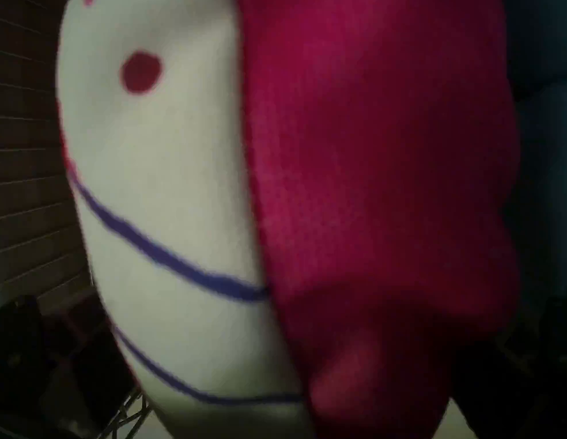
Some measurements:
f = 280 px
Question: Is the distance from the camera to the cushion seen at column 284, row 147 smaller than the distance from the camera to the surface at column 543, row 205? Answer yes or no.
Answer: yes

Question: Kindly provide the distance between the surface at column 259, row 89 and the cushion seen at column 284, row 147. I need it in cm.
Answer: They're about 0.9 centimeters apart.

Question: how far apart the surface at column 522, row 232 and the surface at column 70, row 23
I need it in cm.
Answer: ~13.9 centimeters

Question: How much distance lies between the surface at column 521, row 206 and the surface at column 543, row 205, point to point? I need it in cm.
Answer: Roughly 1.0 centimeters in a straight line.

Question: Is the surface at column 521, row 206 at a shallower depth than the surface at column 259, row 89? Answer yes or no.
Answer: no

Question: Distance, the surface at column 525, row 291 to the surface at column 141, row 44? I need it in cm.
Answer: Looks like 13.1 centimeters.

